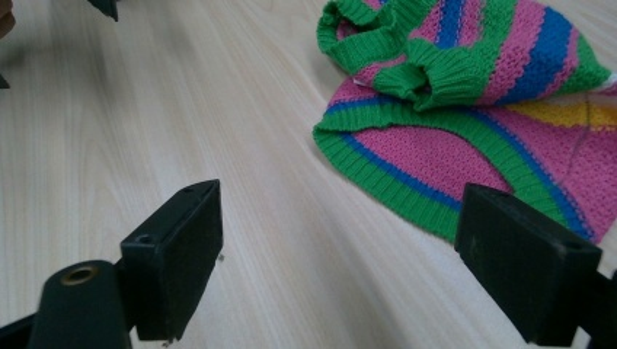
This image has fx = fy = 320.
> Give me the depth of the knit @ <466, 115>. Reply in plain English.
The distance from the camera to the knit @ <466, 115> comes out to 7.6 in.
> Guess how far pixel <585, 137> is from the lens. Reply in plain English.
The distance from the camera to pixel <585, 137> is 6.8 in.
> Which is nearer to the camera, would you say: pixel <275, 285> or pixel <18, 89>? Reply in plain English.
Between pixel <275, 285> and pixel <18, 89>, the one that comes first in depth is pixel <275, 285>.
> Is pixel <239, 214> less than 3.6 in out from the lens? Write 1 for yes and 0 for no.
0
